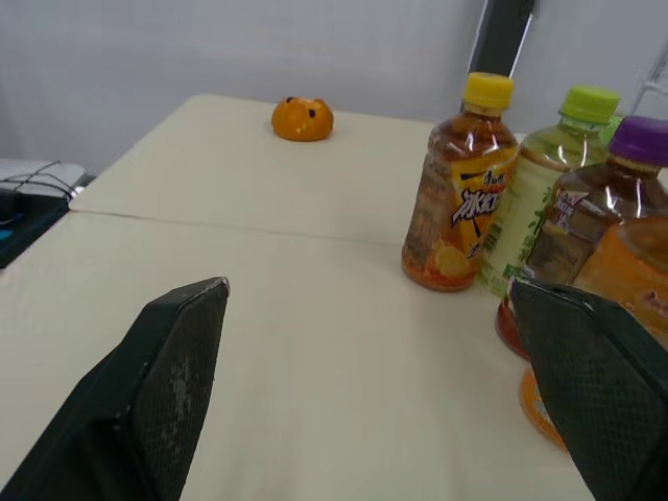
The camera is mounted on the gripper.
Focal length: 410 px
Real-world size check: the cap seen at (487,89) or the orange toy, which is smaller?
cap
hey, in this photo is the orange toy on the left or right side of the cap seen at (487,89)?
left
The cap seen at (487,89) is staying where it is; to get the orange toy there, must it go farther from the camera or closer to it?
closer
